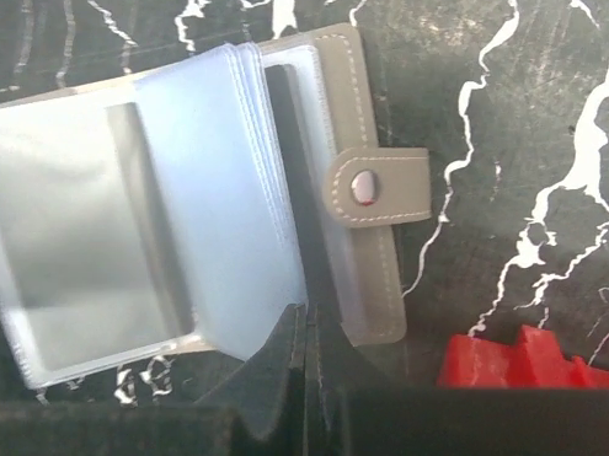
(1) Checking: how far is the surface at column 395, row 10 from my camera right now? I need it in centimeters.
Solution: 16.1 cm
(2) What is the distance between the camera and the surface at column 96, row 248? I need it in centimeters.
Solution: 18.8 cm
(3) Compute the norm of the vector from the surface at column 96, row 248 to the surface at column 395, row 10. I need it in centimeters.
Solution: 12.7 cm
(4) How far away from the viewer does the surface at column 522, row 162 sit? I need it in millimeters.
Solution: 163 mm
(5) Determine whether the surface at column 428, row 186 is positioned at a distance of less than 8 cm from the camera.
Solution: No
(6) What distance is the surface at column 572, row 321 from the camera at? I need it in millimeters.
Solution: 171 mm
